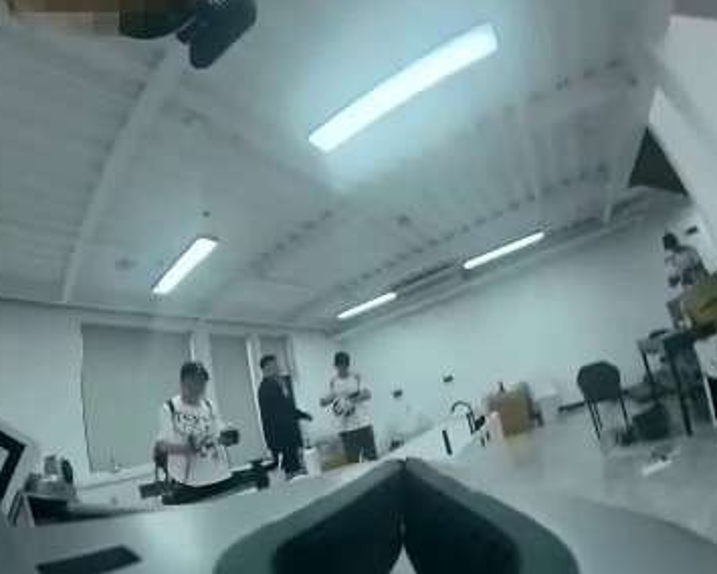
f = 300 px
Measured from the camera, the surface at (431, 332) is 4.91 meters away.
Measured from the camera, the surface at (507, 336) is 4.19 meters away.
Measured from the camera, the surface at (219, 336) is 4.39 meters away.
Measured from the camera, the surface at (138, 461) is 2.80 meters away.
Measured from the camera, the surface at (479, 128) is 2.17 meters away.
